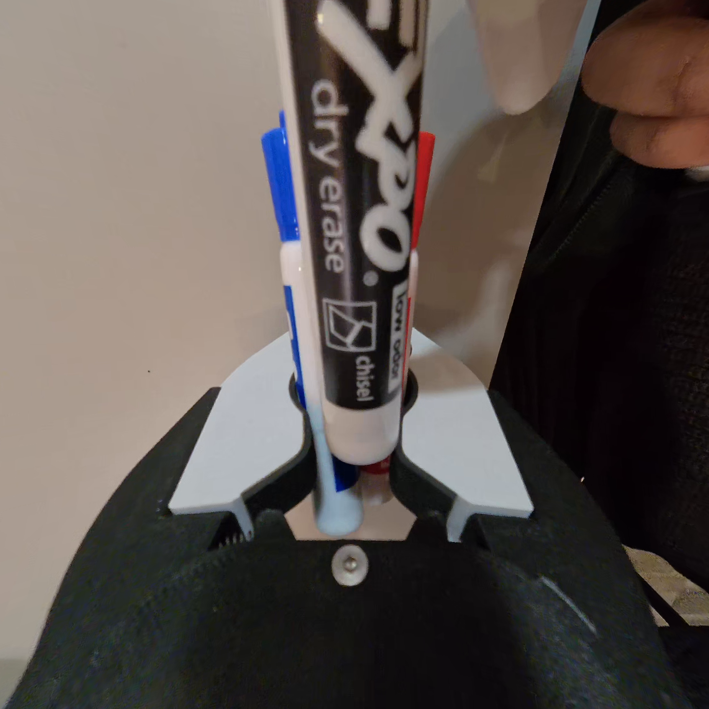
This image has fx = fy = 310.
Query: Can you measure the pale wall at pixel (127, 226) to the black marker at pixel (354, 210)?
A: 12.5 cm B: 8.2 cm
Result: A
Query: Can you measure point (44, 396) to the blue marker at pixel (284, 210)?
A: 3.5 cm B: 7.4 cm C: 15.7 cm D: 33.5 cm
Result: C
Query: Can you measure point (30, 199) to point (624, 197)?
A: 44.6 cm B: 30.4 cm
Result: B
Query: Can you measure point (305, 370) to point (149, 176)?
A: 6.0 cm B: 3.3 cm C: 1.8 cm D: 10.8 cm
Result: D
Query: Can you measure point (330, 91) to point (112, 308)?
A: 5.9 cm B: 9.1 cm C: 14.0 cm D: 3.8 cm
Result: C
Query: Does the camera see the blue marker at pixel (284, 210) from a shorter distance than the pale wall at pixel (127, 226)?
A: Yes B: No
Result: A
Query: Need to know the nearer one: point (305, 370) or the black marker at pixel (354, 210).
A: point (305, 370) B: the black marker at pixel (354, 210)
Result: B
